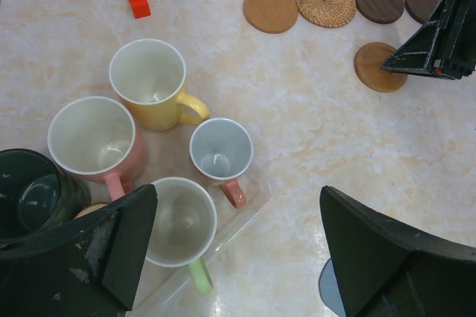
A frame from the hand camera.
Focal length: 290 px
If only the right half of the picture were kept, would the round tan wooden coaster at (384, 81) be cropped out?
Options: no | yes
no
Suppose a calibration error shifted a marker from the pink handle at (230, 188) to the yellow cup at (147, 65). In which direction is the shift, right or left?
Options: left | right
left
Would swinging the camera left bring the yellow cup at (147, 65) closer to the middle of the image?
Options: no | yes
yes
If the photo is trimmed a little at a time from the bottom, which of the yellow cup at (147, 65) or the pink handle at (230, 188) gets cut off first?
Options: the pink handle | the yellow cup
the pink handle
